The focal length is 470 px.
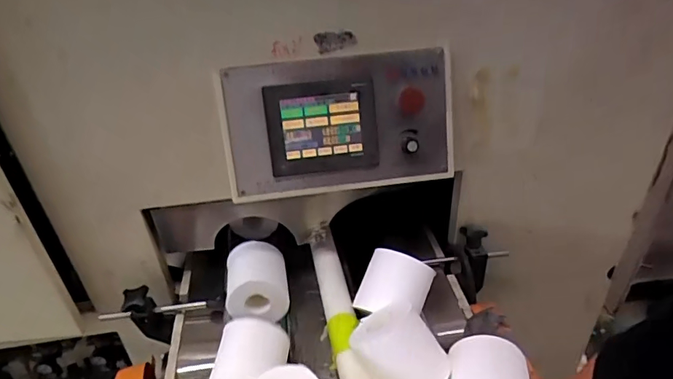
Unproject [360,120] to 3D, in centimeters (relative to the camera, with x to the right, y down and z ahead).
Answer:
(3.4, -9.9, 67.0)

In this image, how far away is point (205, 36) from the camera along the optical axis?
0.61 m

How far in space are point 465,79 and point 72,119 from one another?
0.56m

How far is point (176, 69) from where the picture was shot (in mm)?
652

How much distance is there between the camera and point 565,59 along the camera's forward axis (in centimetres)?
70.2

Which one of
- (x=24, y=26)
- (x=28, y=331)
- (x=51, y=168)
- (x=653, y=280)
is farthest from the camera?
(x=653, y=280)

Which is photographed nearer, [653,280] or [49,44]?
[49,44]

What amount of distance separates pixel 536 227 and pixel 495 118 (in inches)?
10.90

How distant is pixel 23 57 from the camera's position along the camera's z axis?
60.8cm

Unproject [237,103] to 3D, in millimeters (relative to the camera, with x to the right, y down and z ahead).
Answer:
(-137, -119, 645)

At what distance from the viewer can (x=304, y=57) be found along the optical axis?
2.076 feet

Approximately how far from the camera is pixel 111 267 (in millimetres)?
800

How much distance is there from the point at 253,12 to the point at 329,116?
0.18m

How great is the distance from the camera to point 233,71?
25.02 inches

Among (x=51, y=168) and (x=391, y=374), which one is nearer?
(x=391, y=374)

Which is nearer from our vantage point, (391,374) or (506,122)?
(391,374)

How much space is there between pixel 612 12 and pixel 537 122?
0.20 m

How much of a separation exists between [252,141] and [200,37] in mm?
153

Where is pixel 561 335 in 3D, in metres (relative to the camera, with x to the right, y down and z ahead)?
(0.516, 0.336, 1.070)

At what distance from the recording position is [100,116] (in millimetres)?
683

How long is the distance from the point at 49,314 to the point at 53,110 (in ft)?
1.19

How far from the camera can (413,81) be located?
629mm

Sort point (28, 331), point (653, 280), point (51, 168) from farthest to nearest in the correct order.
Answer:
1. point (653, 280)
2. point (28, 331)
3. point (51, 168)
